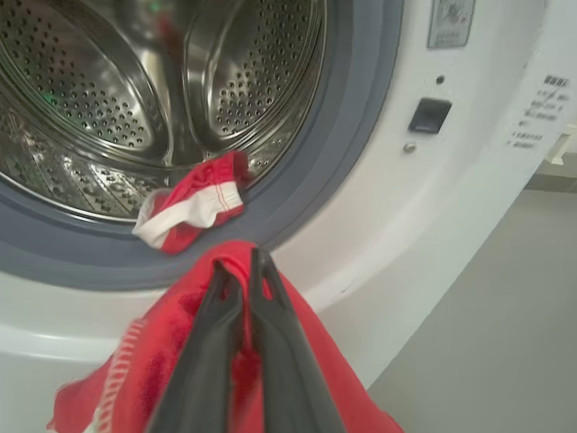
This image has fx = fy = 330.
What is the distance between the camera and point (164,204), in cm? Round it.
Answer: roughly 27 cm
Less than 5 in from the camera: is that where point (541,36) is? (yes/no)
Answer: no
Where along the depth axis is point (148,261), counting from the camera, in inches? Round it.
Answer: roughly 10 in
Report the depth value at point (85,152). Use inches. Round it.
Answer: roughly 20 in
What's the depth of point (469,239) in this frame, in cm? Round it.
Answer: roughly 30 cm
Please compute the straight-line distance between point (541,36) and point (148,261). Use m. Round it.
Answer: roughly 0.30 m
